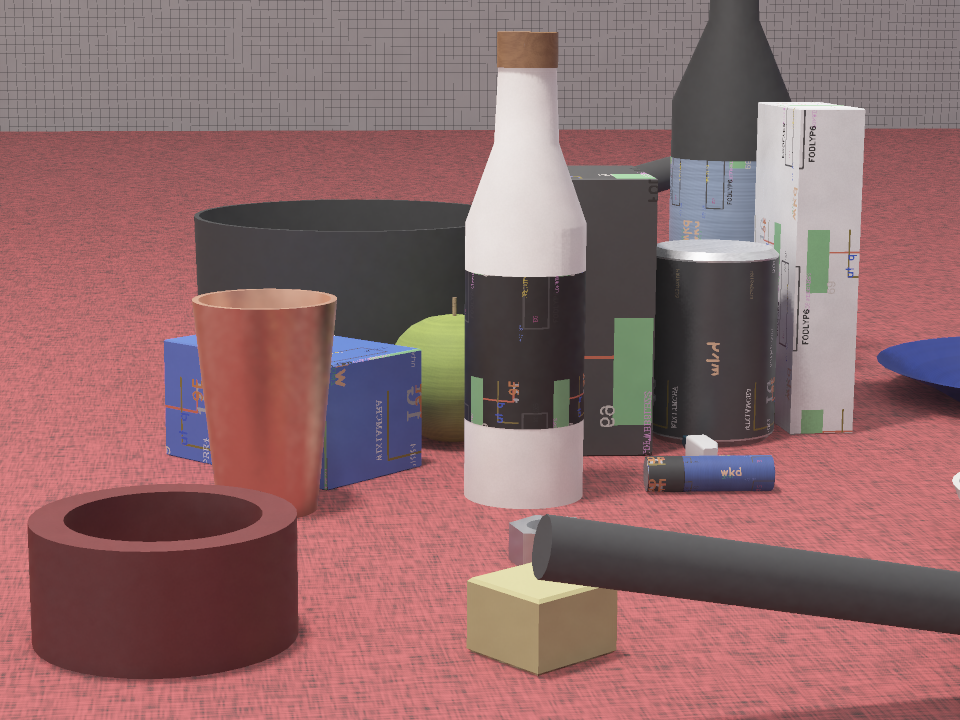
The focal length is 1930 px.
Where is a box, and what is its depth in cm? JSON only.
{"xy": [812, 255], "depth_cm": 110.3}
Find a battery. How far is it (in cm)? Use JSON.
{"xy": [709, 473], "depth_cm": 97.6}
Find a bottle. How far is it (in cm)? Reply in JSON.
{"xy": [525, 297], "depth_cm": 93.0}
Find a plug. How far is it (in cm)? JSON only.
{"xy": [699, 445], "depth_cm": 103.8}
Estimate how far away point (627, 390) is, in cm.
105.7
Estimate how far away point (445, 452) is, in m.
1.071
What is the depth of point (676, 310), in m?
1.078
